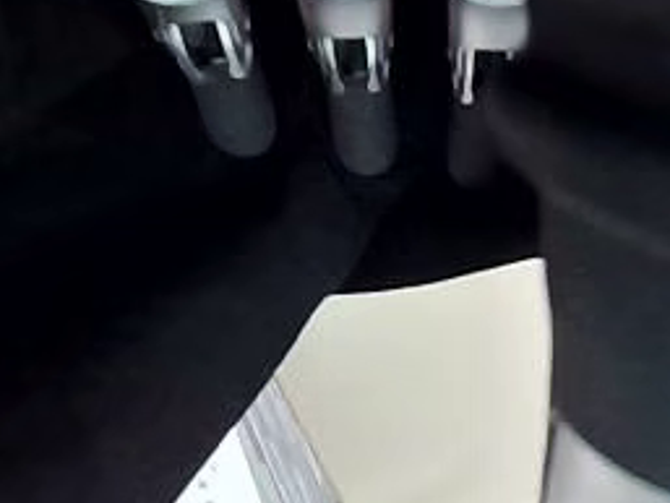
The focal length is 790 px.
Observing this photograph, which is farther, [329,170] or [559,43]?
[329,170]

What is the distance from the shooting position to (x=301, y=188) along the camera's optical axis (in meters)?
0.16

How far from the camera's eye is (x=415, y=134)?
0.497ft

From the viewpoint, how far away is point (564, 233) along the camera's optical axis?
6.8cm

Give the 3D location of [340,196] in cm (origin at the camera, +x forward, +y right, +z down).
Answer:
(15.8, 0.1, -1.0)

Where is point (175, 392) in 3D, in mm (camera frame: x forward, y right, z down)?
(157, -31, 28)

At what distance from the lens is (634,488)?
76mm

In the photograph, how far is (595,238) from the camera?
0.07 m

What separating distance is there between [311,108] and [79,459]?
80mm

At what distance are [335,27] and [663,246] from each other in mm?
71

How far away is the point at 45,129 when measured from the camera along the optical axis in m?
0.14

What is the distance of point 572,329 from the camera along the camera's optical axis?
7.6cm

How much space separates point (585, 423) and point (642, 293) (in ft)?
0.06

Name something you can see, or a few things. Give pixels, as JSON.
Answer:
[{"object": "cream chair", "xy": [415, 431]}]

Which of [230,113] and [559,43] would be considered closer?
[559,43]

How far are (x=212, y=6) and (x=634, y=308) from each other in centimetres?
7.5

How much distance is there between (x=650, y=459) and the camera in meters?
0.07
